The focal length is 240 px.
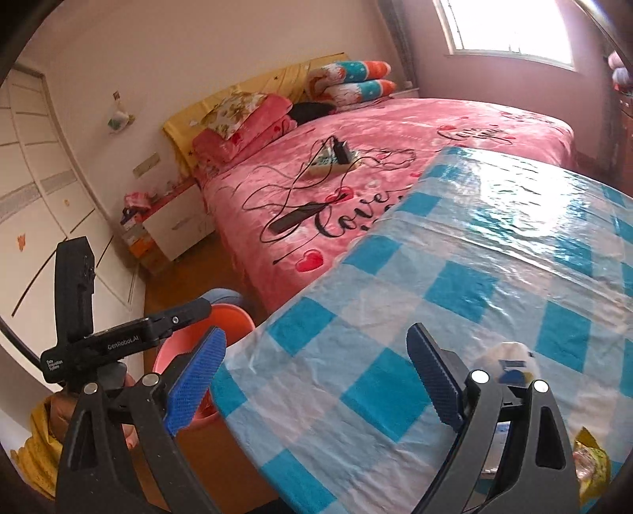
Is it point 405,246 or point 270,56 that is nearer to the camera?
point 405,246

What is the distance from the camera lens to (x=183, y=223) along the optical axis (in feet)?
5.205

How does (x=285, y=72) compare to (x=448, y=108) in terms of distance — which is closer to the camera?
(x=448, y=108)

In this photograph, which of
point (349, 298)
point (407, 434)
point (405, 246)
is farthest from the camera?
point (405, 246)

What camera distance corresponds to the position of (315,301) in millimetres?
244

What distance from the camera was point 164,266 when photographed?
1.681 metres

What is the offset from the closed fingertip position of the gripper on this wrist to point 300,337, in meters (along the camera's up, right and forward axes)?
(-0.032, -0.018, 0.087)

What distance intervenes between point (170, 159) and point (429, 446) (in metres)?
2.217

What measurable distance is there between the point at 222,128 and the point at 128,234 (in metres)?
1.054

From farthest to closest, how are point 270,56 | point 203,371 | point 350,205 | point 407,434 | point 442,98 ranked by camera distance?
point 442,98 > point 270,56 > point 350,205 > point 407,434 > point 203,371

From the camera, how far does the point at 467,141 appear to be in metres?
0.623

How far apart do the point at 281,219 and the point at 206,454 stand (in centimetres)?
94.6

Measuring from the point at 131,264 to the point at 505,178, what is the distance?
7.536 ft

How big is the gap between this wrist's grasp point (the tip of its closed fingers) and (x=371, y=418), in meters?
0.082

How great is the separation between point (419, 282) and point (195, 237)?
1808 mm

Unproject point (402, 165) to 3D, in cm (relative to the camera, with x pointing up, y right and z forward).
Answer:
(27.6, 23.8, 63.3)

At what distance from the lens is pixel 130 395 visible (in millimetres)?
52

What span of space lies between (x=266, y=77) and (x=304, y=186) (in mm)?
1712

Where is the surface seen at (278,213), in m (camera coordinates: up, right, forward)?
(0.130, -0.109, 0.640)

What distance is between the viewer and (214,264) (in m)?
1.514

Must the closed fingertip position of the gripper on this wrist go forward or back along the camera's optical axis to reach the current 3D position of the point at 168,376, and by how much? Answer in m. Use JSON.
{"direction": "back", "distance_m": 0.059}

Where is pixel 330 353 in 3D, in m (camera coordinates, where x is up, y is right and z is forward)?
(-0.077, 0.010, 0.194)

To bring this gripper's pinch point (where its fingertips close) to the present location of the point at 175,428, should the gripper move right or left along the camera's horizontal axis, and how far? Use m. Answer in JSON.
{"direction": "left", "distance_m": 0.049}

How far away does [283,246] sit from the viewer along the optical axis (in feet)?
1.665

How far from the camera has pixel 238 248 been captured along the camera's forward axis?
2.255ft

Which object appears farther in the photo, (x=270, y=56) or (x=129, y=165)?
(x=270, y=56)

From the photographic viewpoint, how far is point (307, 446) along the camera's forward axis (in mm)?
138
